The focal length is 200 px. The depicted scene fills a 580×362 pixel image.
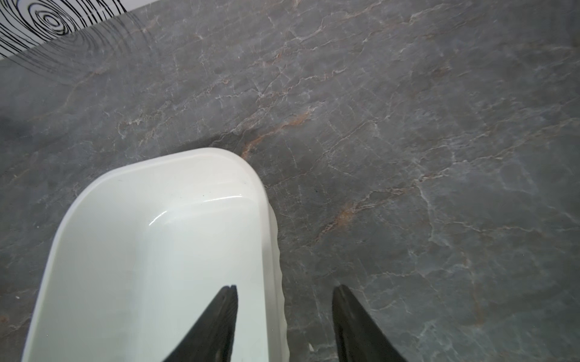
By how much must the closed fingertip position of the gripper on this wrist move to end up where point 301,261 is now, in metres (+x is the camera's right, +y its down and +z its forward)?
(0.014, 0.011, 0.071)

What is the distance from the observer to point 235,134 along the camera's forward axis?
8.64 inches

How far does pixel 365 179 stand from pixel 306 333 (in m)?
0.12

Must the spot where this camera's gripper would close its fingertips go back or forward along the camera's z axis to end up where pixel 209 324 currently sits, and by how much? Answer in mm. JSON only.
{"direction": "back", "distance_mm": 27}

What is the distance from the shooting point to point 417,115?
17.9 cm

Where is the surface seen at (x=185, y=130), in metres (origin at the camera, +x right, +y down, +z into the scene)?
(-0.116, -0.054, 0.238)

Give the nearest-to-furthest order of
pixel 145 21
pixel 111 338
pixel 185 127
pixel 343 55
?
pixel 111 338
pixel 343 55
pixel 185 127
pixel 145 21

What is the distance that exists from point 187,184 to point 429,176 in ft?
0.66

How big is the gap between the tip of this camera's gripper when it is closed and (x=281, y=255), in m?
0.08

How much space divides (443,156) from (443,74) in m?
0.08

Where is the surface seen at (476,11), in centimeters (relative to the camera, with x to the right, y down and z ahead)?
(18.6, -15.2, 19.5)

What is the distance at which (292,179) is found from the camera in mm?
189

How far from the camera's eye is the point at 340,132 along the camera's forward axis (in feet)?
0.63

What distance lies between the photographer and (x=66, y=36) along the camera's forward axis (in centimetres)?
37.6

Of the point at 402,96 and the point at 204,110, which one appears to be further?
the point at 204,110

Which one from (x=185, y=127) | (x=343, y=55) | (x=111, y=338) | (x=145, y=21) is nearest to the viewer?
(x=111, y=338)

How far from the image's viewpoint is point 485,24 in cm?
18.9

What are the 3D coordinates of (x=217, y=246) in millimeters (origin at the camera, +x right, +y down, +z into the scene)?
(-59, 55, 181)

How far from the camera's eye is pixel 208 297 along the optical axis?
0.557ft

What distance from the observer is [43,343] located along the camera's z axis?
126mm

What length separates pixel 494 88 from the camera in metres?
0.17

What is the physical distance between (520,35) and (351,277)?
0.807ft

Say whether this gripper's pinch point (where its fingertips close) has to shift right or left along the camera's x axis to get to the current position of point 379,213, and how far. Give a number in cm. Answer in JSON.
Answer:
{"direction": "right", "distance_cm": 7.6}

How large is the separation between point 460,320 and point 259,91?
0.820 feet

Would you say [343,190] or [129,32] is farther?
[129,32]

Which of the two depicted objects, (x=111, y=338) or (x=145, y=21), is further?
(x=145, y=21)

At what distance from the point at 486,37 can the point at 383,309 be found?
24.0 centimetres
